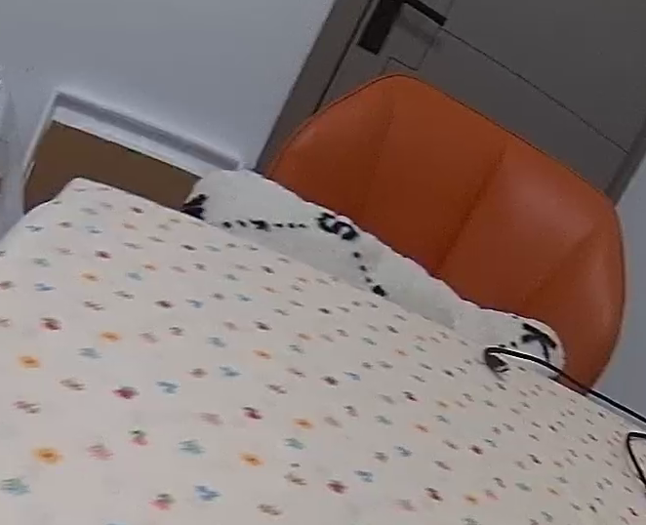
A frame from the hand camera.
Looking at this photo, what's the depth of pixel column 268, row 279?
44.3 cm
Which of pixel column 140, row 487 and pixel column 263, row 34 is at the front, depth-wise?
Pixel column 140, row 487
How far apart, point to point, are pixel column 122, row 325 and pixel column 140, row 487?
10.3 cm
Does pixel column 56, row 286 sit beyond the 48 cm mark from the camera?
No
